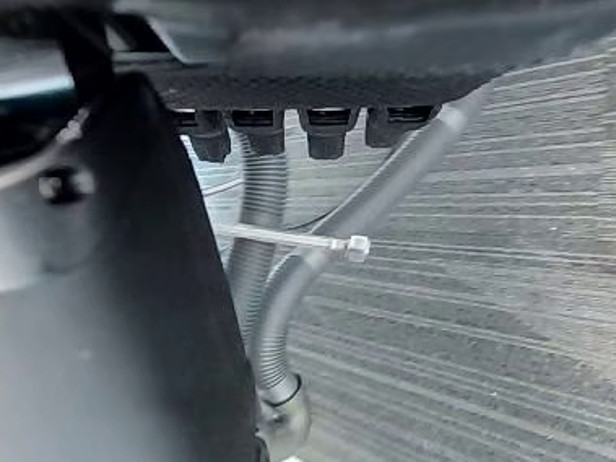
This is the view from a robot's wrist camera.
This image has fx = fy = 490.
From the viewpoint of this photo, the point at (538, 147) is sixty-one centimetres away.
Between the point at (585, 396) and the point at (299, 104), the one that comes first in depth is the point at (299, 104).
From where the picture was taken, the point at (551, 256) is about sixty-one centimetres away.
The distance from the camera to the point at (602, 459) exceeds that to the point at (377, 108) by forty-seven centimetres.
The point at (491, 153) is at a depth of sixty-six centimetres.
